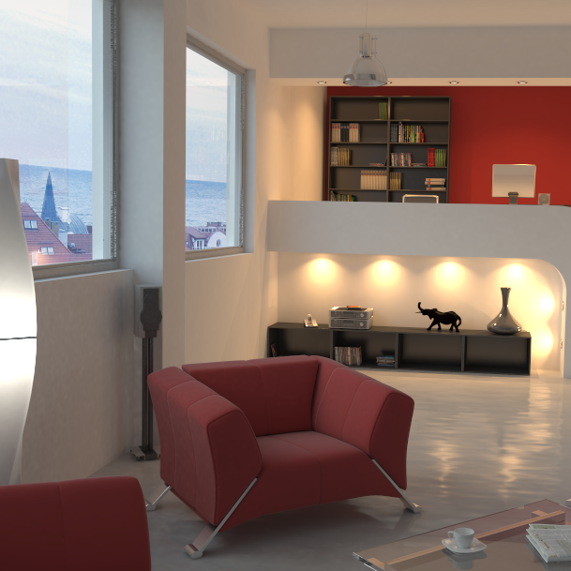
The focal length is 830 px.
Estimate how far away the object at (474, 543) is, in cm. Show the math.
Endpoints: (443, 545), (484, 544)
Real size ≈ 16.3 cm
Size in pixels = √((484 − 443)² + (545 − 544)²) = 41 px
Depth = focal length × real size / size in pixels = 830 × 16.3 / 41 = 330.0 cm
